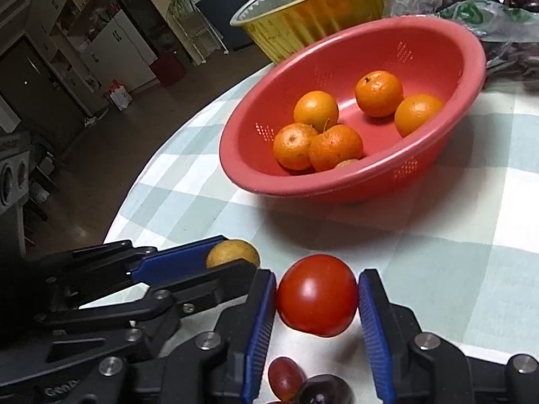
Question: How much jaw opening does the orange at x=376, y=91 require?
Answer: 3.8cm

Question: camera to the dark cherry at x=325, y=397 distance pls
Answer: 12.4cm

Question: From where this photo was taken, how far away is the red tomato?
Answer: 10.9cm

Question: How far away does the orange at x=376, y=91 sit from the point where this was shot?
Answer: 24.5cm

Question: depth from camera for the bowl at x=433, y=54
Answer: 23.0cm

